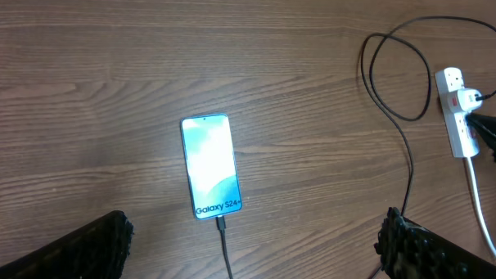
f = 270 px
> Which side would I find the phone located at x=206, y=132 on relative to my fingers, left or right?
left
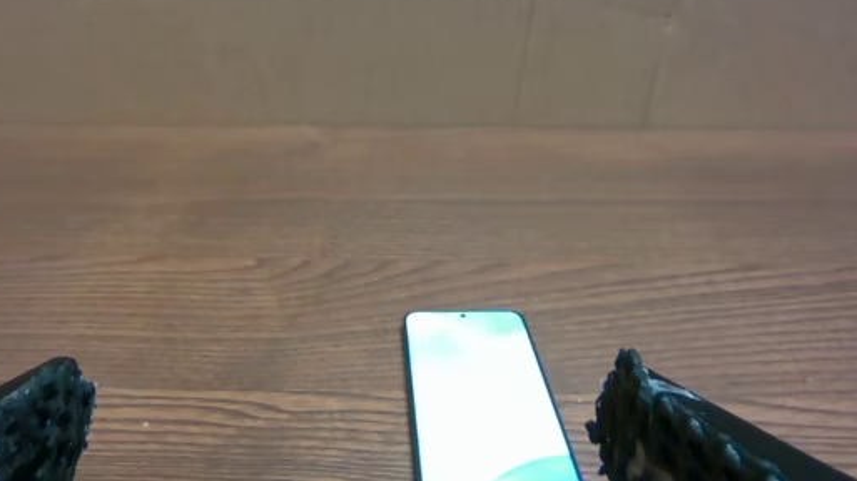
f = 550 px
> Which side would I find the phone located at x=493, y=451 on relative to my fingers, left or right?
right
